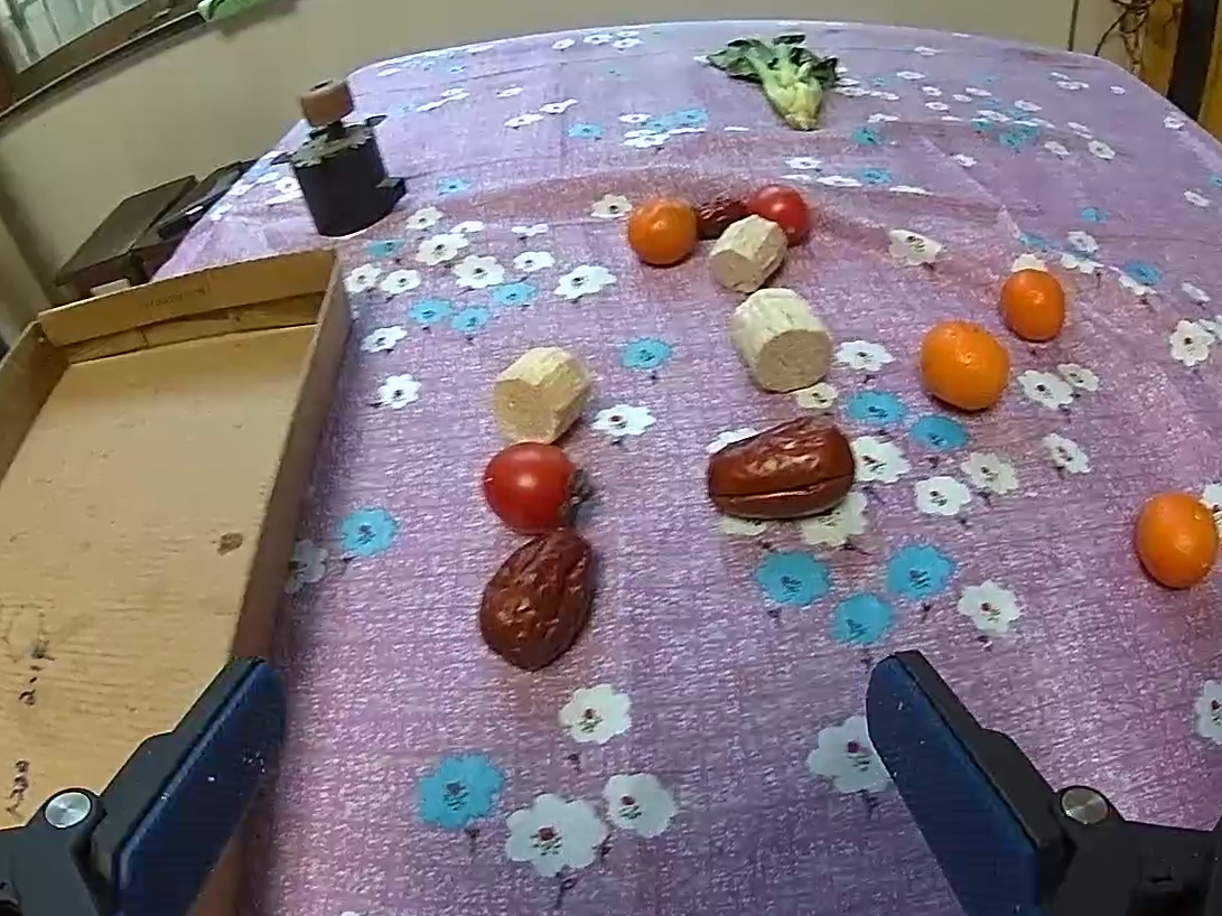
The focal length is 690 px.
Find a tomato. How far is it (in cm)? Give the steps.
Location: (529, 487)
Edge pixels: (481, 476), (572, 498)
Size in pixels = sqrt((572 - 481)**2 + (498 - 476)**2) = 94 px
True size ~ 2.9 cm
Depth = focal length * true size / size in pixels = 690 * 2.9 / 94 = 21.3 cm
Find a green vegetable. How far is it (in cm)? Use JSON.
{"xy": [784, 73], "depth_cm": 43.4}
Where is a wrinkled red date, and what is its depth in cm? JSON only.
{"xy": [538, 582], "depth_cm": 19.1}
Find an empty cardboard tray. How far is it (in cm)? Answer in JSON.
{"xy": [84, 510], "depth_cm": 24.9}
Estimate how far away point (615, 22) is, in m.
1.15
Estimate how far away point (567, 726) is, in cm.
18.0
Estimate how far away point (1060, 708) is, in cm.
15.4
